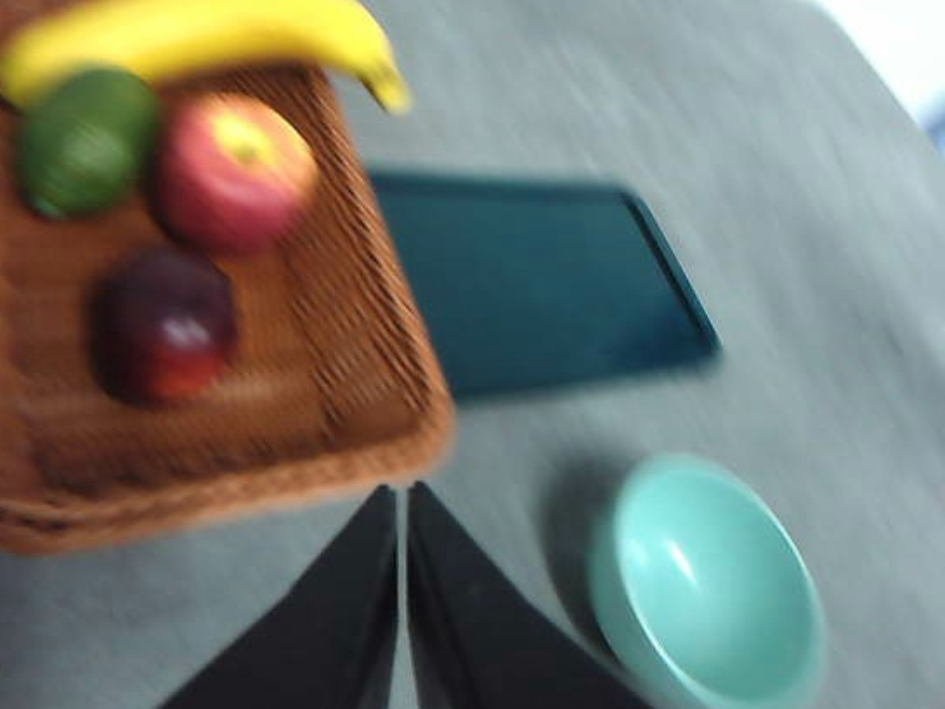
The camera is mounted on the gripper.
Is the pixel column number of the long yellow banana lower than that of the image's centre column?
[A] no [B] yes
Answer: B
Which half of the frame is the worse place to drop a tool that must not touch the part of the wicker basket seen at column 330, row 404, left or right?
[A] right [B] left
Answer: B
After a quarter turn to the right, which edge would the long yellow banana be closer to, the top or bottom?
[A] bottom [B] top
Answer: B
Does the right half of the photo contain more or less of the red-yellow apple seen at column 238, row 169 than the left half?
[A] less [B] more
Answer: A
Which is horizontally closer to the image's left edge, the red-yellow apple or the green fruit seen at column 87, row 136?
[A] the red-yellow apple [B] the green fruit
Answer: B
